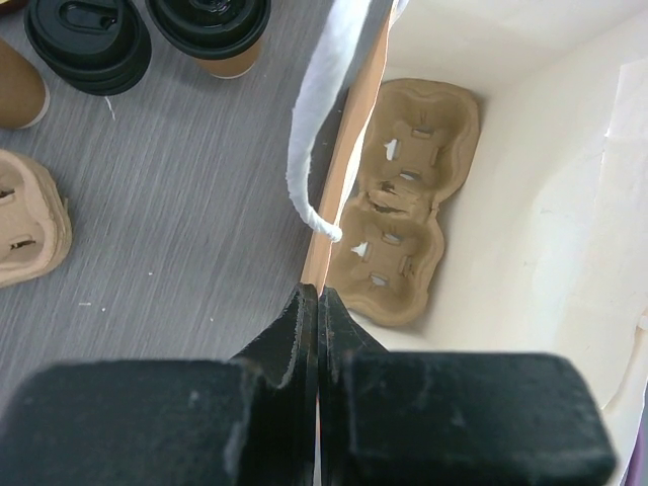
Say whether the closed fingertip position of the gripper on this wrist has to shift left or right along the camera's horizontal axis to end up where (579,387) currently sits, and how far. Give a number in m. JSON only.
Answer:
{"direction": "right", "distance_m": 0.025}

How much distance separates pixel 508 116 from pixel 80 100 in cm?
36.8

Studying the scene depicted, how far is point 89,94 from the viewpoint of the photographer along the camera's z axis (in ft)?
1.191

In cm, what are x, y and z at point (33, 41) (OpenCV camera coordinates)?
(-23.4, -16.4, 31.6)

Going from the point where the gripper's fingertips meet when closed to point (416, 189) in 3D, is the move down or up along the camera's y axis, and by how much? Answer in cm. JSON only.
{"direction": "up", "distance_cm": 6.7}

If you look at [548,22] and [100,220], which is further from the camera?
[100,220]

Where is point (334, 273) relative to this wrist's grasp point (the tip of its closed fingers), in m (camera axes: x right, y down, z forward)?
(0.012, 0.008, 0.211)

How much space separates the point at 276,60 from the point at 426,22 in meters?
0.171

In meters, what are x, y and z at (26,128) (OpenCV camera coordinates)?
(-0.272, -0.107, 0.358)

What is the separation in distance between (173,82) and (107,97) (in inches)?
2.43

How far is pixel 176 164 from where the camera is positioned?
37.5cm

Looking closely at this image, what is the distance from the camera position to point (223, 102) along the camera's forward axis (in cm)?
37.5

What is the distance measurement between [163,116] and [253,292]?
0.186 metres

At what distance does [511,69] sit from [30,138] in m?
0.408

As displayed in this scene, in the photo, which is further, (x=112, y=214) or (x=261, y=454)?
(x=112, y=214)

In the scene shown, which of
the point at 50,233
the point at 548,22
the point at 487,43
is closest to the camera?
the point at 548,22

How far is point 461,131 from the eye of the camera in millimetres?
326

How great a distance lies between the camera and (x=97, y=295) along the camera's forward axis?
0.374 meters

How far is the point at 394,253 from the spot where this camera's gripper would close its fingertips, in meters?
0.222

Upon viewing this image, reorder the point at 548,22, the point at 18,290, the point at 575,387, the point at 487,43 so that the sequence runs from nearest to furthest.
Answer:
the point at 575,387, the point at 548,22, the point at 487,43, the point at 18,290

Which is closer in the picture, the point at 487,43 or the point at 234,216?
the point at 487,43

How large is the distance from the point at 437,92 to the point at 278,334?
292 mm

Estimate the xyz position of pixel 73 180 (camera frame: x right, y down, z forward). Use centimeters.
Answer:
(-23.4, -6.0, 36.6)

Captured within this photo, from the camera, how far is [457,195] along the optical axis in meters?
0.329

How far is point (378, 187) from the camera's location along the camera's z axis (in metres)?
0.352

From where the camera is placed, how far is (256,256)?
38.7 cm

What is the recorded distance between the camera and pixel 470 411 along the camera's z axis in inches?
1.26
